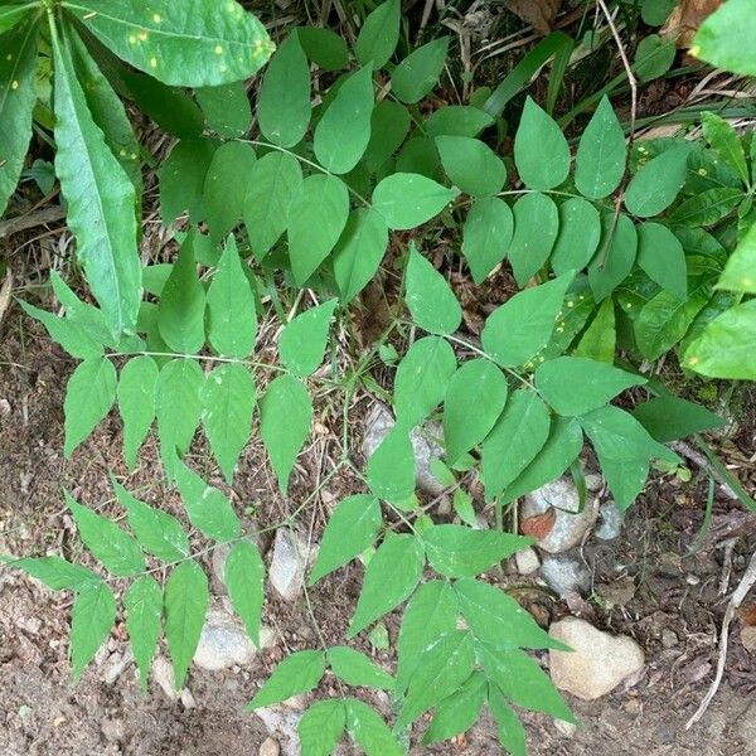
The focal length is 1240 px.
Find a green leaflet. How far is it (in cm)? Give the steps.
Pixel: (96, 199)
Edge pixels: (56, 35), (129, 330)
Apparent span = √((129 - 56)² + (330 - 35)²) = 304 px
Physical span ≈ 12.3 cm
Depth = focal length × physical span / apparent span = 1240 × 12.3 / 304 = 50.2 cm
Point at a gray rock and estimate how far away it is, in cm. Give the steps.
Pixel: (591, 659)
Edge pixels: (549, 650), (641, 668)
Apparent span = √((641 - 549)² + (668 - 650)²) = 94 px
Physical span ≈ 5.3 cm
Depth = focal length × physical span / apparent span = 1240 × 5.3 / 94 = 69.9 cm
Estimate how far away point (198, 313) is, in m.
0.562
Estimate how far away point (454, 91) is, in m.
0.689
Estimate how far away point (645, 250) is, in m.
0.575
